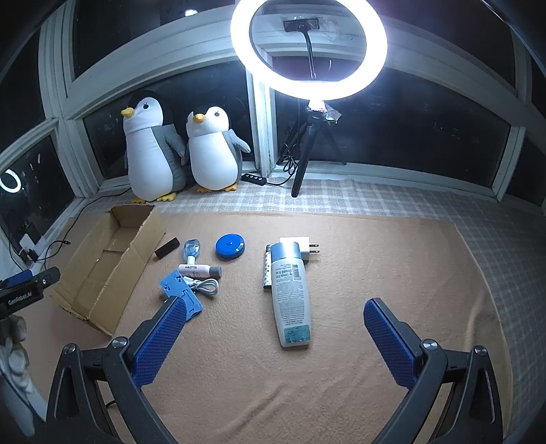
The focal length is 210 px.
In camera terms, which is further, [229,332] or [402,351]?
[229,332]

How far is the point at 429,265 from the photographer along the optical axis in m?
0.31

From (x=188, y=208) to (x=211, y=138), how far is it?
0.553ft

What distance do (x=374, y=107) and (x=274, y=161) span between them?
0.31 m

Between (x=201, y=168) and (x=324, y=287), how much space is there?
367 millimetres

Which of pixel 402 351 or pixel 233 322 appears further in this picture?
pixel 233 322

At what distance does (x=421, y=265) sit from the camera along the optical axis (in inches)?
12.12

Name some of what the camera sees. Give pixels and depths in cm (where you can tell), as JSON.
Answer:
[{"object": "bottle", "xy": [291, 297], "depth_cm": 25.8}, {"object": "round case", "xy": [230, 246], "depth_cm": 34.9}, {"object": "lighter", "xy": [267, 270]}, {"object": "cardboard box", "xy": [106, 270], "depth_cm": 33.2}, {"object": "tan mat", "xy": [375, 259], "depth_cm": 32.9}]

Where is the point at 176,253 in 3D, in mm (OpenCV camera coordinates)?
(-182, 29, 364)

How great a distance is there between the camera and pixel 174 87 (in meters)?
0.41

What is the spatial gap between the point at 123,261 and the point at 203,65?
0.47 metres

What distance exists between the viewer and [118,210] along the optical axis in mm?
395

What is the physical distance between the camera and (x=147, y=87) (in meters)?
0.40

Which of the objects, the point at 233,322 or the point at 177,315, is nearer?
the point at 177,315

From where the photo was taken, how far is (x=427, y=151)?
0.46 metres

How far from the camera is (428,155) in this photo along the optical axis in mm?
470

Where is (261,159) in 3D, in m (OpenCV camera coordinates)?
(-0.031, -0.195, 0.504)

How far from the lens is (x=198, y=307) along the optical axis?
276 mm
